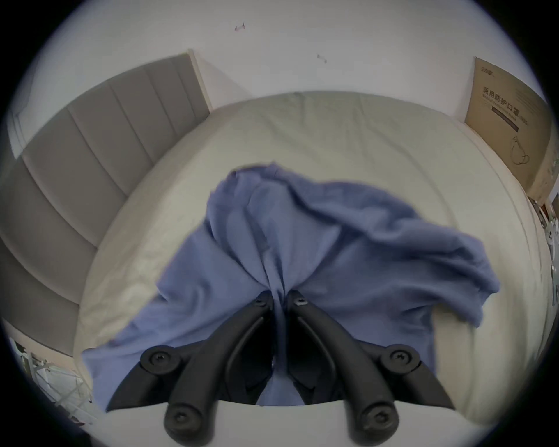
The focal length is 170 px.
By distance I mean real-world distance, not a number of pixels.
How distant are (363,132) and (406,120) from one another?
0.24 metres

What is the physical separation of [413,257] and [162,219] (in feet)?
1.19

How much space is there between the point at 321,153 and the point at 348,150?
5.2 cm

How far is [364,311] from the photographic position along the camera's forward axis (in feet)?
0.39

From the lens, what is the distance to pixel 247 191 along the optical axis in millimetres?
204

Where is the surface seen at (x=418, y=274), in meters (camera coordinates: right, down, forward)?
(0.131, 0.047, 0.116)

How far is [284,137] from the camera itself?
32.1cm

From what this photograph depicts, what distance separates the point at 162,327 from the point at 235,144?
369 millimetres

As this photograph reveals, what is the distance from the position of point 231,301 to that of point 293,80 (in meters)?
0.87

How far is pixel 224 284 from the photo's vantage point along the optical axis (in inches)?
5.66

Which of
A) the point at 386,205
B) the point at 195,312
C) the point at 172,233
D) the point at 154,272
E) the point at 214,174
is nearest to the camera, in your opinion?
the point at 195,312

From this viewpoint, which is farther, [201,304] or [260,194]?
[260,194]

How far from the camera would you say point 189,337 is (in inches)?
4.60

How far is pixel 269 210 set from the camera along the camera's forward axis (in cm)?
17.4

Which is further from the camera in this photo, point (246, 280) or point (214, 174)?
point (214, 174)

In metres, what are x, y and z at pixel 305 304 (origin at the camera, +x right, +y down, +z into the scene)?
(0.014, 0.045, 0.085)

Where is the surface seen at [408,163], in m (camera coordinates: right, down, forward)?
(0.230, -0.108, 0.226)

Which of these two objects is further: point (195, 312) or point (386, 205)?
point (386, 205)

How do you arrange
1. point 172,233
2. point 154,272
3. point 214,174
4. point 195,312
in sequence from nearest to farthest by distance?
point 195,312 < point 154,272 < point 172,233 < point 214,174

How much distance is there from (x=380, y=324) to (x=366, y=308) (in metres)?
0.02

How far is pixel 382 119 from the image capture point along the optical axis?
346mm

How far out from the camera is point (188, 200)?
257 mm

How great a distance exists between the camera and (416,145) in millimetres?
259
